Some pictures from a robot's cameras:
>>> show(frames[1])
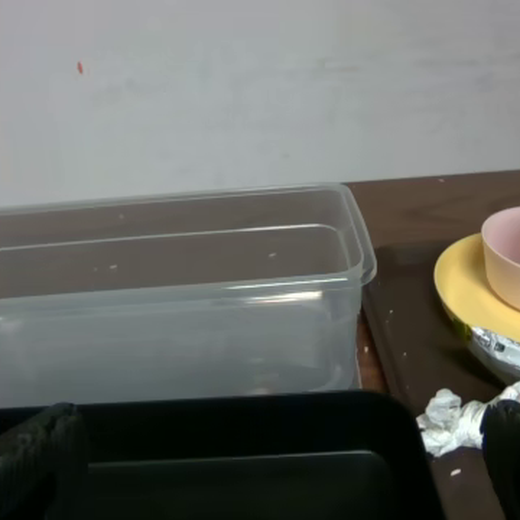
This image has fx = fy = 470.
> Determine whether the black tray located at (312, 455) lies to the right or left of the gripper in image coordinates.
Right.
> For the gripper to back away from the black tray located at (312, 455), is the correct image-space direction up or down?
Up.
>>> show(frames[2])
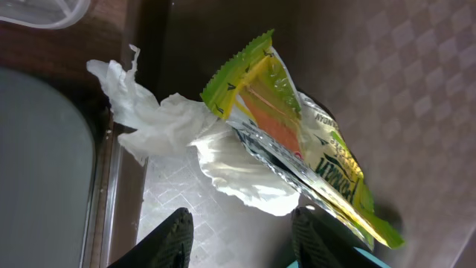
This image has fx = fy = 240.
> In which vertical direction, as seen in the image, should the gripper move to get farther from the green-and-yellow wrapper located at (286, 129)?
Down.
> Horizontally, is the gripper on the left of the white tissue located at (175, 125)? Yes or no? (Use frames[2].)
No.
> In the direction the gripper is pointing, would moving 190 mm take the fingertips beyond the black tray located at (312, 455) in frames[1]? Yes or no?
Yes.
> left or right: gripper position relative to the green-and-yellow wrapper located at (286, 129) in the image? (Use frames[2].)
Left.
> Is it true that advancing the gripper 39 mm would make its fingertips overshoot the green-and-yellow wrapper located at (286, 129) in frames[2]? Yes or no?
Yes.
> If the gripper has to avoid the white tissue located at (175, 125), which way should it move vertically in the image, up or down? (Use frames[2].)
Down.
